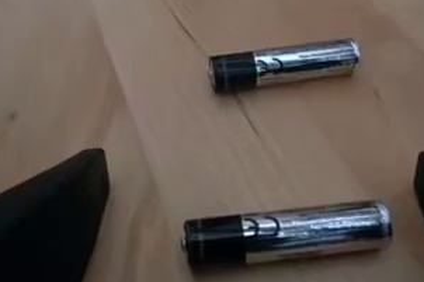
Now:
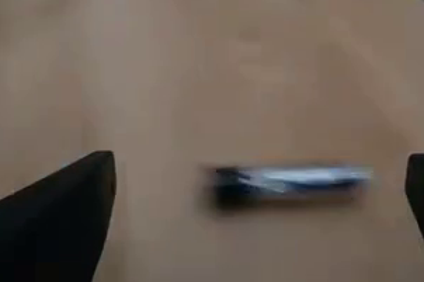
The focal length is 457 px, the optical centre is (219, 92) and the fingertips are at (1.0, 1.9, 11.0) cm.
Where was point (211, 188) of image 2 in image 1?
[211, 74]
